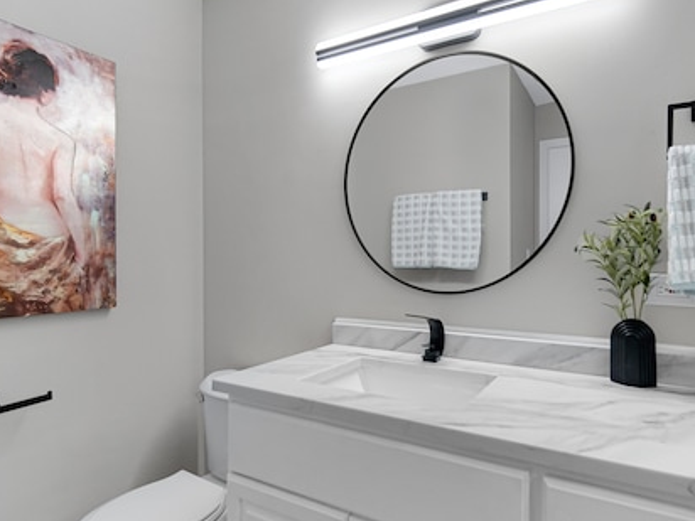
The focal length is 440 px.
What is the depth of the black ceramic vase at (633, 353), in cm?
108.5
